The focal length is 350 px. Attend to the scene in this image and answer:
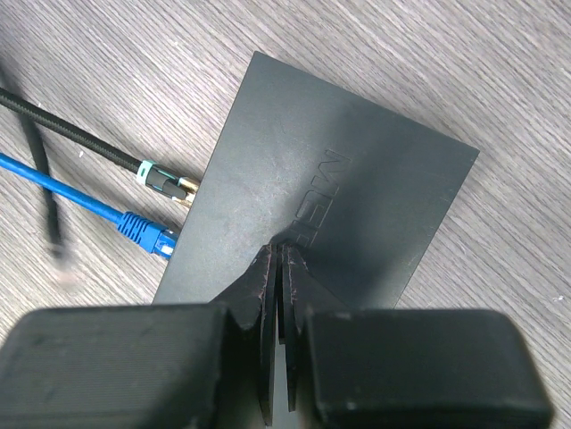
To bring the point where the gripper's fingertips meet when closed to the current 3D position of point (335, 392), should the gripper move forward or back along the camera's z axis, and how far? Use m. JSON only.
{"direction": "back", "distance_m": 0.115}

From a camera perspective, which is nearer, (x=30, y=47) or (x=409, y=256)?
(x=409, y=256)

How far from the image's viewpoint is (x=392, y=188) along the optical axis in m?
0.142

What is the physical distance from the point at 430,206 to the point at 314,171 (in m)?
0.049

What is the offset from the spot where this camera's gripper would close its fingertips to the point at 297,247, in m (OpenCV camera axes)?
(0.007, -0.004, 0.001)

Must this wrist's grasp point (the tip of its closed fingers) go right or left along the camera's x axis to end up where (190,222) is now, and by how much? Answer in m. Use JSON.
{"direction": "left", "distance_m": 0.041}

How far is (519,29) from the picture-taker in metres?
0.150

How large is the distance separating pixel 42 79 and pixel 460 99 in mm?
213

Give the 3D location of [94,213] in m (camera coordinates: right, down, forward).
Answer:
(-0.106, 0.000, 0.191)

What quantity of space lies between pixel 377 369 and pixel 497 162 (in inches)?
6.24

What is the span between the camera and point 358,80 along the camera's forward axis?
0.162 meters

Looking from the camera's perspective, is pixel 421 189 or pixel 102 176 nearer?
pixel 421 189

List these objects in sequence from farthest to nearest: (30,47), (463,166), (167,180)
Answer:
(30,47) → (167,180) → (463,166)

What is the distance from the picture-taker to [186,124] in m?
0.177

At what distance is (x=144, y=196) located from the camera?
0.608 ft

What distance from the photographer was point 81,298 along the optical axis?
199 millimetres

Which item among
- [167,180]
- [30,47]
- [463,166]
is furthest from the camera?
[30,47]

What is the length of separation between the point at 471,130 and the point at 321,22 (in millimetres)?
85

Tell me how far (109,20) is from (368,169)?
0.497 ft

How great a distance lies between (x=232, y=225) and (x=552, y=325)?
157 mm

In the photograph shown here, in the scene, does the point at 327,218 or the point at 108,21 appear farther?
the point at 108,21

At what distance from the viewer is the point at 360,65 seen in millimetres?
161

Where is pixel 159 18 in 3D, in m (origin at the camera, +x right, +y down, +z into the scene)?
(-0.064, -0.097, 0.172)

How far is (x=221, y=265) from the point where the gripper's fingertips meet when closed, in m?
0.028

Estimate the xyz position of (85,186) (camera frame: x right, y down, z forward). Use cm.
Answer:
(-11.1, -1.5, 19.0)

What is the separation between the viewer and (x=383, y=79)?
0.527 ft

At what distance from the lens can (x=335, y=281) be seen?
150 mm
